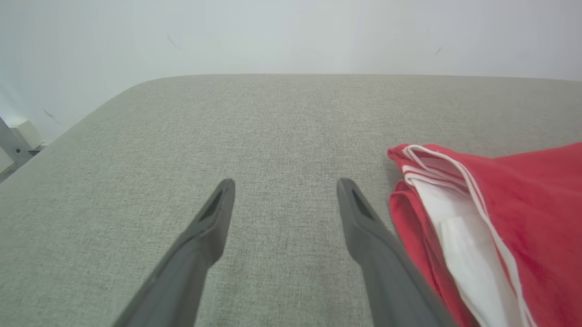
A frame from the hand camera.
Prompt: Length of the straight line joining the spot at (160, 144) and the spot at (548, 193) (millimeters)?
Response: About 315 mm apart.

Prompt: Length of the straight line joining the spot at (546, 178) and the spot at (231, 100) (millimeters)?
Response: About 313 mm apart.

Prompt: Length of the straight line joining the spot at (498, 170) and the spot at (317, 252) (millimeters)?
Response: About 141 mm apart.

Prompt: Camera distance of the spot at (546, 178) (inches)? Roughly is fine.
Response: 7 in or so.

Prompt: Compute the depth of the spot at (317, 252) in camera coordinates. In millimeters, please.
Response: Somewhere near 159 mm.

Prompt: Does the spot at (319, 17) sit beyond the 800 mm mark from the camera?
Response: no

